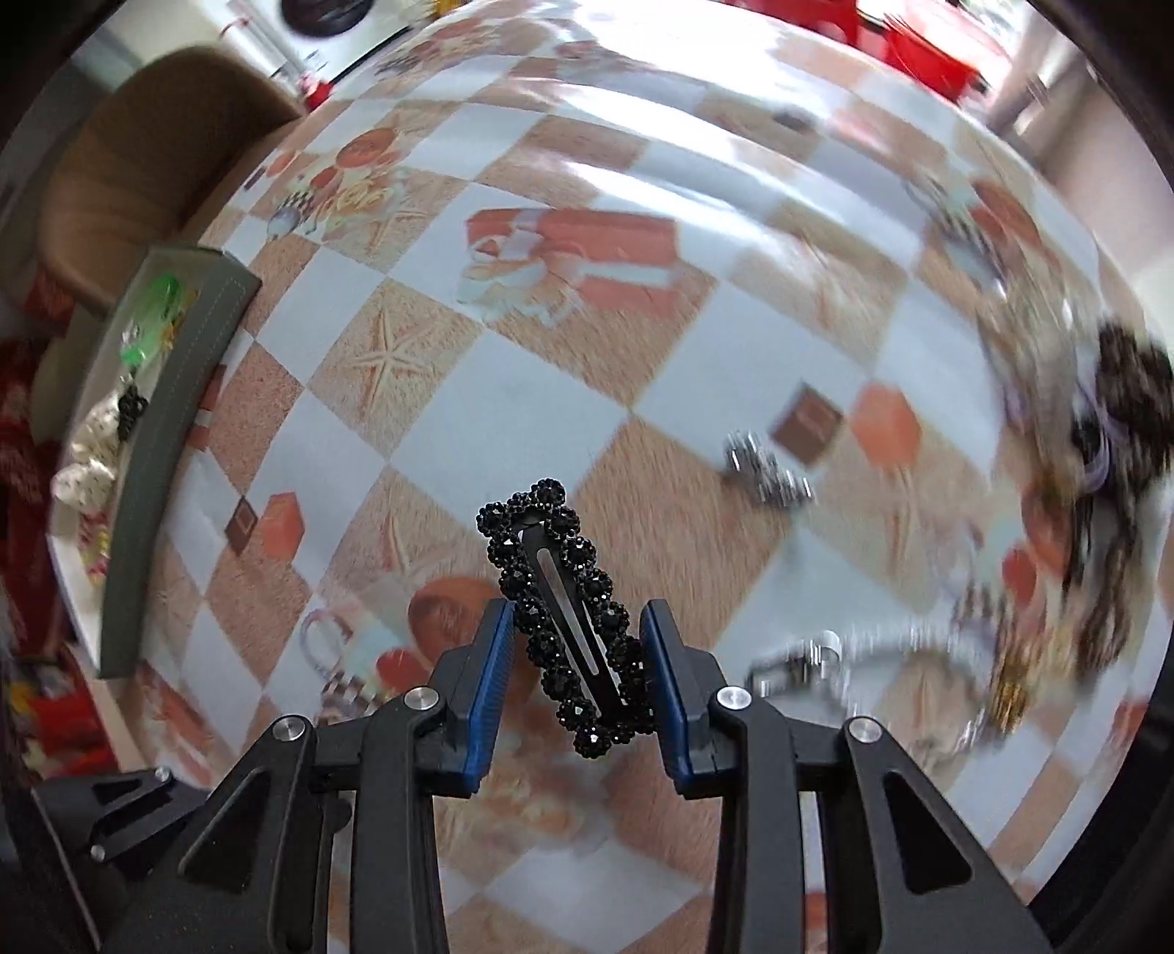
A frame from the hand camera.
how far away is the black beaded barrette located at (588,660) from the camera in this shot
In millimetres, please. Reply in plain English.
118 millimetres, roughly.
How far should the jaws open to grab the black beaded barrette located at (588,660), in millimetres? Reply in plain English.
Best guess: 26 millimetres.
